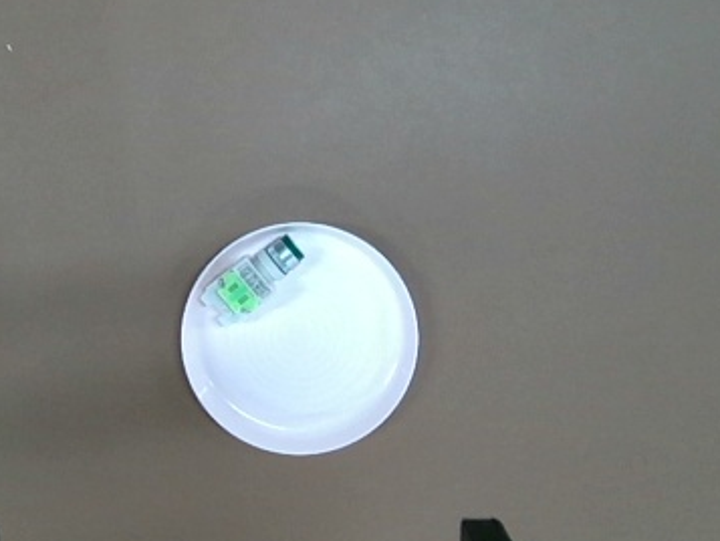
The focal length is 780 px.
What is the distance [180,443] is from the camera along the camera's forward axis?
630mm

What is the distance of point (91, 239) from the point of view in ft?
1.969

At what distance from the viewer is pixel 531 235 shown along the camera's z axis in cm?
62.6

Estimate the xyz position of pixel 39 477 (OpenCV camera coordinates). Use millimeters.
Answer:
(-265, 171, 625)

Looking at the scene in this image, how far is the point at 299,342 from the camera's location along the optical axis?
0.622 meters

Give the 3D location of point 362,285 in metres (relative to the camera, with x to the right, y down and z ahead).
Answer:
(0.000, 0.012, 0.616)

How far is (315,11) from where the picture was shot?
58.8 centimetres

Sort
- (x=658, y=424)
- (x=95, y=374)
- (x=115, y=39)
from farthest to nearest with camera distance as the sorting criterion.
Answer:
(x=658, y=424) → (x=95, y=374) → (x=115, y=39)

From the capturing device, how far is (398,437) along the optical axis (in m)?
0.643

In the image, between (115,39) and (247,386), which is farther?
(247,386)

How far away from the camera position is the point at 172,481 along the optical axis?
0.634 m

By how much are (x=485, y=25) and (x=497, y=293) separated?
8.15 inches

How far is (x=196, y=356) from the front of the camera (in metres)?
0.609

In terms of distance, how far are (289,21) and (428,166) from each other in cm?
15.4

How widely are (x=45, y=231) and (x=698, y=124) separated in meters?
0.515

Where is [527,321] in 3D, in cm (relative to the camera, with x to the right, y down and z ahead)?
(13.1, 4.1, 63.6)

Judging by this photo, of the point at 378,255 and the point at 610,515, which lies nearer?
the point at 378,255

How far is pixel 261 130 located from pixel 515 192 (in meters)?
0.203

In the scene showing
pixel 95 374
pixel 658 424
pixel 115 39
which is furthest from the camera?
pixel 658 424

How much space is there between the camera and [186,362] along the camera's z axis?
602mm

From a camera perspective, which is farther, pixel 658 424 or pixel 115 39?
pixel 658 424

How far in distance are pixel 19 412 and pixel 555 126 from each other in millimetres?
485

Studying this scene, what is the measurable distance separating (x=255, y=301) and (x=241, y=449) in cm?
13.2
